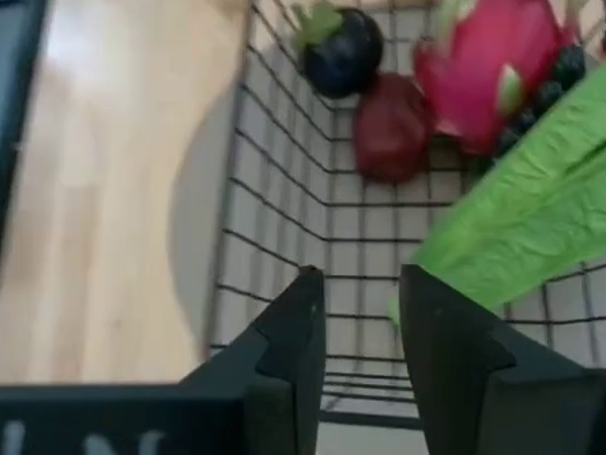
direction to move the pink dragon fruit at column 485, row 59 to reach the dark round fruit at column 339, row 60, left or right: left
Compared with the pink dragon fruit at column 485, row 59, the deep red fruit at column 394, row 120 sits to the left in the photo.
